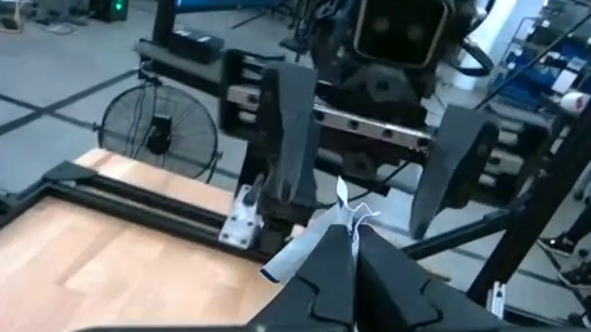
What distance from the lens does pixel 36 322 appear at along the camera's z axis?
463mm

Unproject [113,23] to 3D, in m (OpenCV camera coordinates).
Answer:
(-2.115, -1.658, 4.772)

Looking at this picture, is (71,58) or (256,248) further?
(71,58)

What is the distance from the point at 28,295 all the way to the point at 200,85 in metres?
0.635

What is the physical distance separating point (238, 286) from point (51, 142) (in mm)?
2140

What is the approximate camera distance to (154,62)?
3.355ft

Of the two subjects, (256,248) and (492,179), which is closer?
(492,179)

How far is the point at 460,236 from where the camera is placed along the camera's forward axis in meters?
0.610

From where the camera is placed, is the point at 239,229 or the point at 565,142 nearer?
the point at 565,142

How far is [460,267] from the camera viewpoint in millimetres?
2360

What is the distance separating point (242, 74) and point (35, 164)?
88.23 inches

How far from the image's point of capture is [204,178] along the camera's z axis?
7.106 feet

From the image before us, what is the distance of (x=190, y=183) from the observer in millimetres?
801

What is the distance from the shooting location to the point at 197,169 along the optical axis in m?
2.119

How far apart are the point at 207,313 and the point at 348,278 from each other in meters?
0.519

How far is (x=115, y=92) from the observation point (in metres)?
3.165

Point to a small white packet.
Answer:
(343, 209)

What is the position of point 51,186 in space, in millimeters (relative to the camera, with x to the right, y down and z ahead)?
(-384, 32, 649)
